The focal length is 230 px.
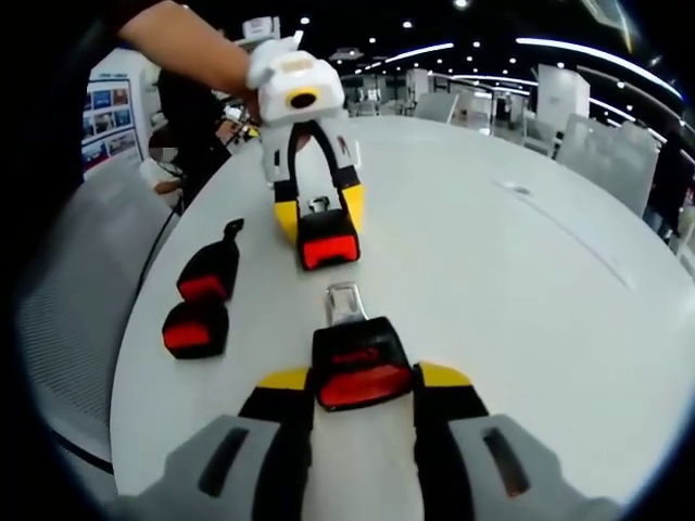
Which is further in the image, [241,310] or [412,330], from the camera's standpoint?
[241,310]

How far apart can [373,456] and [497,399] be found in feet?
0.28

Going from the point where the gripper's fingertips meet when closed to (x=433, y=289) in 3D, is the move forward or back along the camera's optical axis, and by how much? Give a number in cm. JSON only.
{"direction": "forward", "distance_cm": 5.8}

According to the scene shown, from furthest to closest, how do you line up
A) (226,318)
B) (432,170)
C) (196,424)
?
1. (432,170)
2. (226,318)
3. (196,424)

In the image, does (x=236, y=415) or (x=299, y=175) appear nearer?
(x=236, y=415)

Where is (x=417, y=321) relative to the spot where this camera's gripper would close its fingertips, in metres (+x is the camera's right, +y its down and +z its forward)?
(0.042, -0.020, 0.035)

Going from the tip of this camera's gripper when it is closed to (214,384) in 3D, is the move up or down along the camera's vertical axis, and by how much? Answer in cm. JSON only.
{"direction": "down", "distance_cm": 2.4}

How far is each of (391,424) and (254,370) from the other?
0.319 feet

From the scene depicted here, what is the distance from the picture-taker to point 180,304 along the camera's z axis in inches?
5.87

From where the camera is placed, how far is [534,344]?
0.13 meters

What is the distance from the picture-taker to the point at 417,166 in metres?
0.43

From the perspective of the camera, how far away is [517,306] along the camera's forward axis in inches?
6.25

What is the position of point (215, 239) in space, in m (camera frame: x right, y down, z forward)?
(-0.195, -0.037, 0.276)

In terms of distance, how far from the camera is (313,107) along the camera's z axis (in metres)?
0.15

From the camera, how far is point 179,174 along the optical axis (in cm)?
87.9

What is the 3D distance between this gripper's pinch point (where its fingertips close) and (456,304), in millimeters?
93

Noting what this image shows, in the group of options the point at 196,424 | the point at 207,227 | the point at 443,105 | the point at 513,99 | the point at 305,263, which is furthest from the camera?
the point at 513,99

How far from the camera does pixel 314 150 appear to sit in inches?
24.50

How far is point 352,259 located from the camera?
0.21m

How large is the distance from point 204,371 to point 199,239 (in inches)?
8.84

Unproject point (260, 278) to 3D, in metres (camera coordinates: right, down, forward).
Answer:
(-0.093, 0.012, 0.209)

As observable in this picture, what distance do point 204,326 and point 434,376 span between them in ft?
0.48

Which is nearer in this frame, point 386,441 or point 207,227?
point 386,441

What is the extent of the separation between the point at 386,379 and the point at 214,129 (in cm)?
129.2

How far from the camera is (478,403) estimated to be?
66mm

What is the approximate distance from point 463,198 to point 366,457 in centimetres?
34.4

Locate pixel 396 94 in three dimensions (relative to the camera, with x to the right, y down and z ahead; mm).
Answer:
(1115, -4617, 4859)
